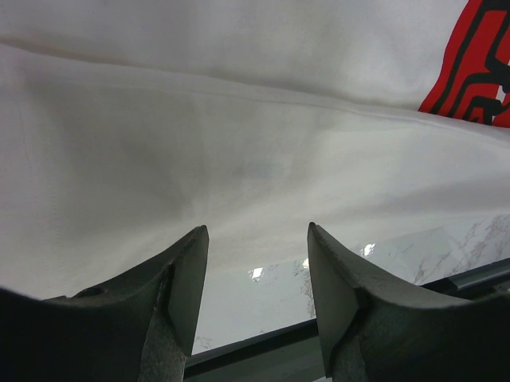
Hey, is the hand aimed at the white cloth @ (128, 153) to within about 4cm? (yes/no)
no
